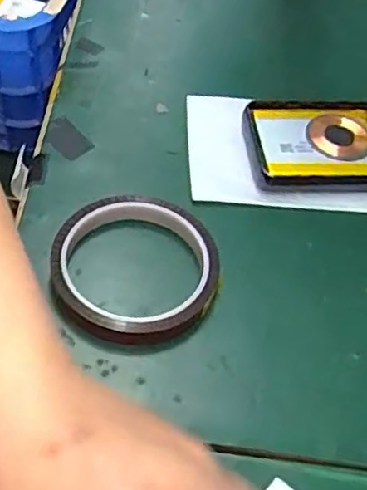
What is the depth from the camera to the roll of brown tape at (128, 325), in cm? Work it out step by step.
Edges: (49, 269), (220, 269)
Physical size across the line of sight ≈ 9.6 cm
Size in pixels = 220 - 49 = 171 px
Focal length ≈ 620 px
Depth = focal length * physical size / size in pixels = 620 * 9.6 / 171 = 34.8 cm
